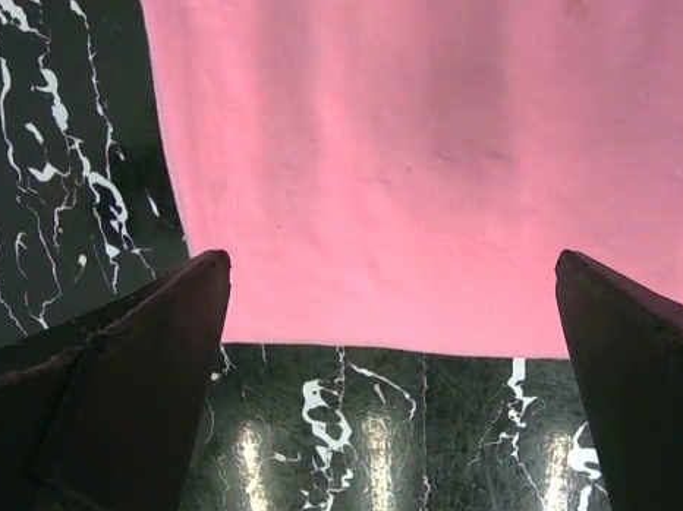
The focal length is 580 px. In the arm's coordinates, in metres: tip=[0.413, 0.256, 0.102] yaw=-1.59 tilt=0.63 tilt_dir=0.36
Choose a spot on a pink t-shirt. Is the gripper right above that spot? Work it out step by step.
Pink t-shirt: pixel (455, 60)
Going straight down, the gripper lands at: (433, 204)
Gap right in the image ≈ 0.007 m
Gap up in the image ≈ 0.049 m
Image right, in the arm's axes = (cos(yaw), sin(yaw)) = (cos(-1.59), sin(-1.59)) = (-0.019, -1.000)
Image up, in the arm's axes = (-sin(yaw), cos(yaw)) = (1.000, -0.019)
Move = gap right × image right + gap up × image up = 0.007 × (-0.019, -1.000) + 0.049 × (1.000, -0.019) = (0.049, -0.008) m
Goal = tip + move = (0.413, 0.256) + (0.049, -0.008) = (0.462, 0.248) m
Length of the move = √(0.049² + (-0.008)²) = 0.050 m
Lined up (within 0.02 m)? 0.050 ≥ 0.02, so no
